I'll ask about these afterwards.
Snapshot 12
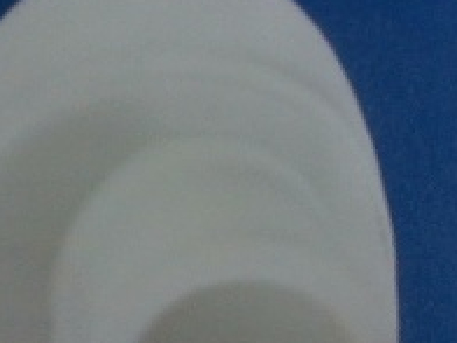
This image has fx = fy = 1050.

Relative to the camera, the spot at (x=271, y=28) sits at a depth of thirteen centimetres.
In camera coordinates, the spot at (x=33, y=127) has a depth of twelve centimetres.
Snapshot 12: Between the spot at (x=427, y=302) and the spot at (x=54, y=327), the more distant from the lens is the spot at (x=427, y=302).
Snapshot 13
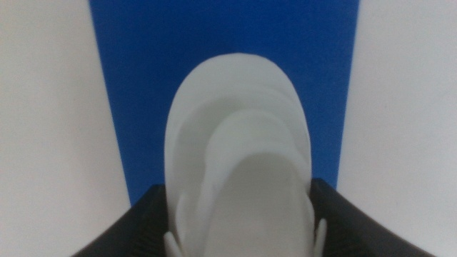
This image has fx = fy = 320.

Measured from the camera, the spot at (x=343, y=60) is thirteen centimetres away.
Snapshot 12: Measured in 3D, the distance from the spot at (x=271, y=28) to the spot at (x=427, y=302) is four centimetres.
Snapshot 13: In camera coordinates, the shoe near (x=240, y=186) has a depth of eleven centimetres.
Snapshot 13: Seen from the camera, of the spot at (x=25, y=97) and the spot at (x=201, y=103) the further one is the spot at (x=25, y=97).
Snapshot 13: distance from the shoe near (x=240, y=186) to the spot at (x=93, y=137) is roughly nine centimetres
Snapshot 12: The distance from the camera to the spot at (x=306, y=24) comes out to thirteen centimetres.
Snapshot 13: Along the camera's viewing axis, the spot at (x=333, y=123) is fourteen centimetres out.
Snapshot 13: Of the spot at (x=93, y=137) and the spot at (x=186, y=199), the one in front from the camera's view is the spot at (x=186, y=199).
